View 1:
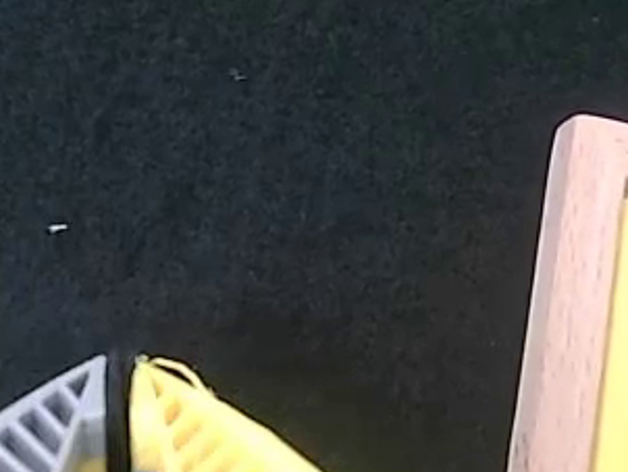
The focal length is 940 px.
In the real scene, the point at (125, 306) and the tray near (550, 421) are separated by 7.4 cm, point to point.
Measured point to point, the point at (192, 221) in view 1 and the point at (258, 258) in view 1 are 1.3 cm apart.
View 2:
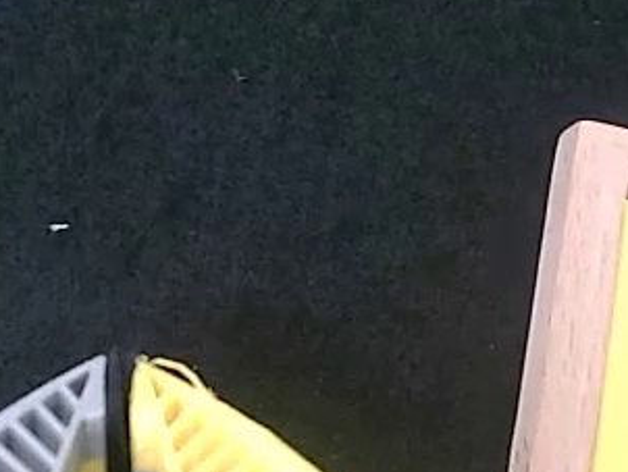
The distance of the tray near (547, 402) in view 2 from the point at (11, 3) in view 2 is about 11.8 cm.
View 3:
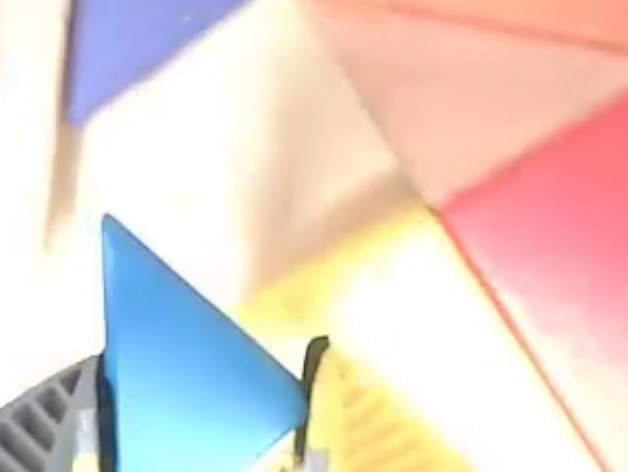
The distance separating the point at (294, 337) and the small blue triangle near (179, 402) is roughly 3.1 cm.
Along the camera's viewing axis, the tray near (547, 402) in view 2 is 16.9 cm out.
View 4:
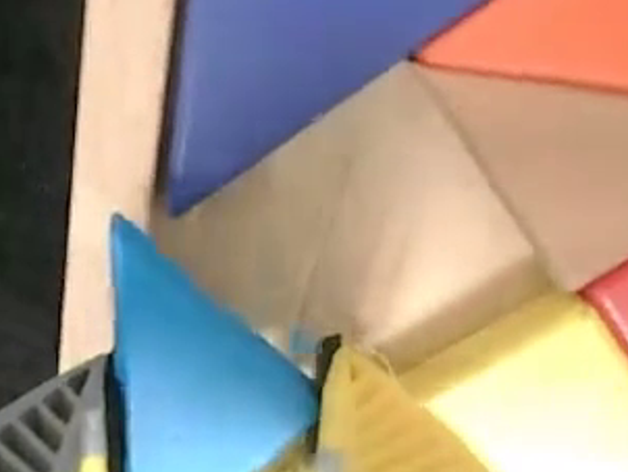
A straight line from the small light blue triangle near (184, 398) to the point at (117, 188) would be 2.7 cm long.
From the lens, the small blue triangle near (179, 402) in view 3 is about 11.3 cm away.
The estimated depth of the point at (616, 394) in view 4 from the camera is 12.3 cm.
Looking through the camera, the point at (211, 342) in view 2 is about 16.1 cm away.
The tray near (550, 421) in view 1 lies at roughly 16.8 cm from the camera.
